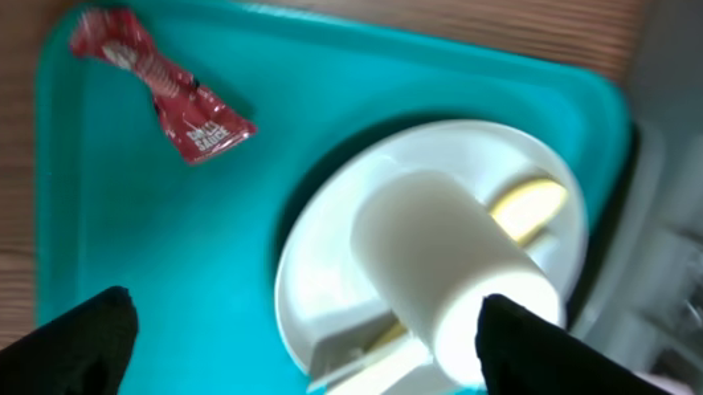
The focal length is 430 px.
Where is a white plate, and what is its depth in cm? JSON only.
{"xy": [483, 151], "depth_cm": 23.4}
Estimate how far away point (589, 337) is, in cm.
26.6
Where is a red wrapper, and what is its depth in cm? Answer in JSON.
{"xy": [204, 127], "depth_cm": 19.4}
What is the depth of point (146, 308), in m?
0.236
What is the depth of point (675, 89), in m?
0.218
